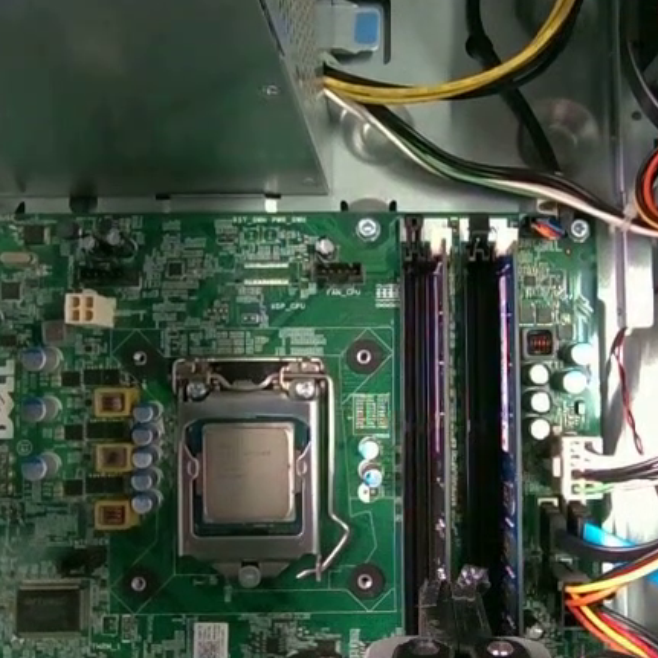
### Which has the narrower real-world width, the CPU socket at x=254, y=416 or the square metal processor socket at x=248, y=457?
The square metal processor socket.

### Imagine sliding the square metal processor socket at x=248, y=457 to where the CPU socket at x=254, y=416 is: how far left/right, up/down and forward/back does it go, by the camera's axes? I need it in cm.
0.2 cm right, 1.3 cm up, 0.1 cm forward.

